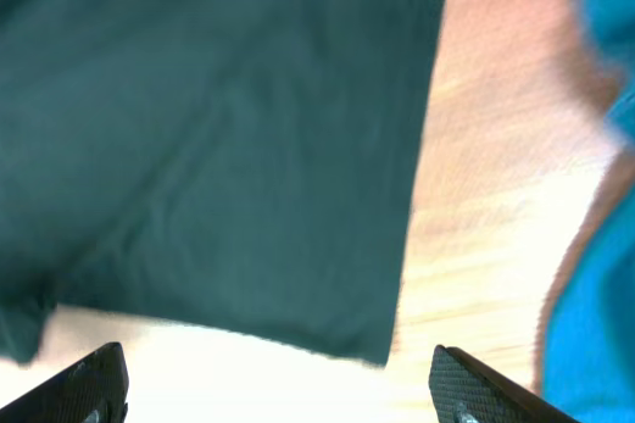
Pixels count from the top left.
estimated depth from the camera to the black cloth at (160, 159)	32.7 centimeters
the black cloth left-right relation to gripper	Left
